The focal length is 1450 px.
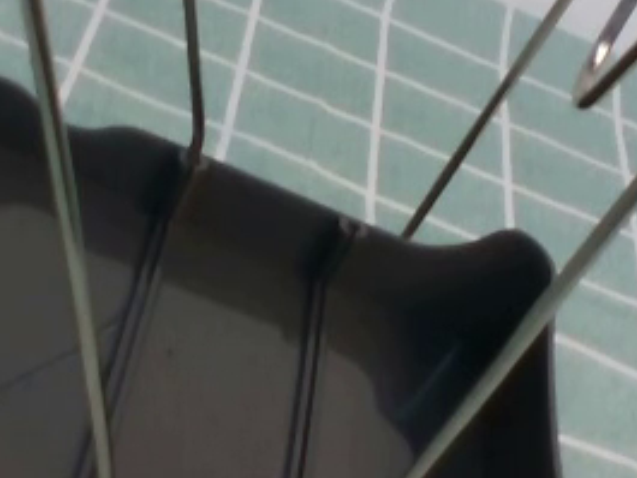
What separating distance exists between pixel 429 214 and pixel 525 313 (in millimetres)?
76

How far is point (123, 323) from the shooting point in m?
0.352

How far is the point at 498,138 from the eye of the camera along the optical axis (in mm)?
507

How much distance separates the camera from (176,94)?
444mm

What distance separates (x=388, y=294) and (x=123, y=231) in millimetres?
72

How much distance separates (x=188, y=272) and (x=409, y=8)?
209 mm

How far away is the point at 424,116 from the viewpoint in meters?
0.496

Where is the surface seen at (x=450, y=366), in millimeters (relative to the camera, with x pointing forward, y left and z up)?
(388, -35, -34)

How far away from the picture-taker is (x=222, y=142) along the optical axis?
433 millimetres

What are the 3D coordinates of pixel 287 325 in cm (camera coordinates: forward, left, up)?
(37.6, 0.8, -2.2)

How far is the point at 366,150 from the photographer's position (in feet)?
1.526

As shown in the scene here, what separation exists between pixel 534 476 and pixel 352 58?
204 mm

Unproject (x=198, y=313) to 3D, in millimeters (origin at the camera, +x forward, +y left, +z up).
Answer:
(366, 30, -19)

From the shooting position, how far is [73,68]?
1.412ft

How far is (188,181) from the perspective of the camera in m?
0.381

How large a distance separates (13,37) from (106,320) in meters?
0.115

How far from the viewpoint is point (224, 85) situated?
0.458m
